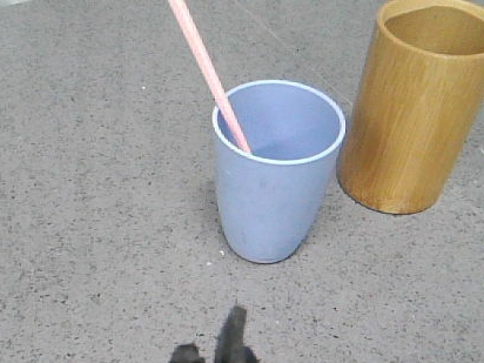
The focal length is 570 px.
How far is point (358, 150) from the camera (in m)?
0.419
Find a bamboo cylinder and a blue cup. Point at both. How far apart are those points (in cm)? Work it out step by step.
Bamboo cylinder: at (462, 40), depth ≈ 39.0 cm
Blue cup: at (269, 188), depth ≈ 32.9 cm
Difference in the image plane ≈ 17.1 cm
Depth difference = 39.0 − 32.9 = 6.1 cm
Distance = √(difference in the image plane² + depth difference²) = √(17.1² + 6.1²) = 18.2 cm
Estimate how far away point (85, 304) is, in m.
0.378
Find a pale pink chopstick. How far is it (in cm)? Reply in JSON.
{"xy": [209, 75], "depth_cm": 32.7}
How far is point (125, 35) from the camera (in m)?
0.593
